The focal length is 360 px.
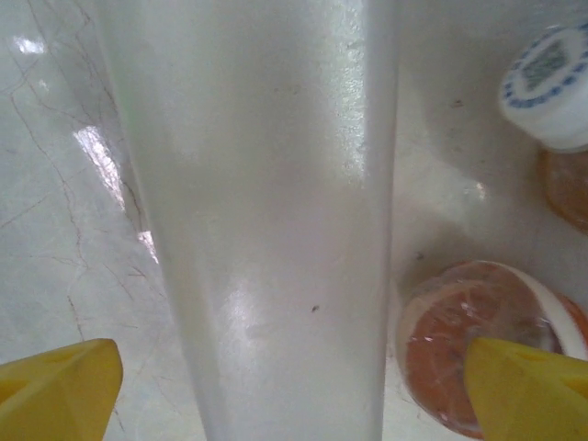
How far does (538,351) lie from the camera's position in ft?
0.264

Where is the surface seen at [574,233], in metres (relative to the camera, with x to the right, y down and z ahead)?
(0.124, 0.005, 0.154)

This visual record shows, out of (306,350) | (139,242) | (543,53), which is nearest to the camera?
(543,53)

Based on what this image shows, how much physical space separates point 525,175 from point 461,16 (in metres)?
0.066

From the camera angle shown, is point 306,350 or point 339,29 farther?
point 306,350

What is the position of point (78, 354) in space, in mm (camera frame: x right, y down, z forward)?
(-46, 29, 79)

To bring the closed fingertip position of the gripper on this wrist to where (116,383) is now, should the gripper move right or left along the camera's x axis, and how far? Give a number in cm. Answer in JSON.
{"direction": "left", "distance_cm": 4.5}

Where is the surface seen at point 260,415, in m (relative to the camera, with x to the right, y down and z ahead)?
(-0.013, 0.089, 0.164)

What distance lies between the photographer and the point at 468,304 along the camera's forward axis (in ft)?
0.397

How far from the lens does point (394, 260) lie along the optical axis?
0.480 feet

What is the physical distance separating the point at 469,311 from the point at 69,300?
144 mm

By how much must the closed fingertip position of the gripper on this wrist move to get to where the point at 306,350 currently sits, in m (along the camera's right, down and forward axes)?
(0.007, 0.019, 0.058)

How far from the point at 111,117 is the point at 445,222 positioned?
0.126 m

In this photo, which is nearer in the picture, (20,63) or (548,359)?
(548,359)

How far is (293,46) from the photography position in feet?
0.349

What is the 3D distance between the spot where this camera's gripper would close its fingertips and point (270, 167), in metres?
0.060

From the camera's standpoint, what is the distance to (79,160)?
11.5 centimetres

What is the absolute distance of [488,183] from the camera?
0.138m

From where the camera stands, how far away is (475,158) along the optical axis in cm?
13.3

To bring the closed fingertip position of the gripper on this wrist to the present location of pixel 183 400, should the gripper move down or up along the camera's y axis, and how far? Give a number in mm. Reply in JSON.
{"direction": "down", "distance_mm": 46}

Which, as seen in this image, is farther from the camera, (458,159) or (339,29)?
(458,159)

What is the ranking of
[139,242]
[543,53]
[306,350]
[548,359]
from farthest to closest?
1. [306,350]
2. [139,242]
3. [543,53]
4. [548,359]

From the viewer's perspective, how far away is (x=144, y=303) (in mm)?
139

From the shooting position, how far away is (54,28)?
0.327 ft

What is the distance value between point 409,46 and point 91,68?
9.7 centimetres

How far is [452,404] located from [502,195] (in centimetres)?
8.1
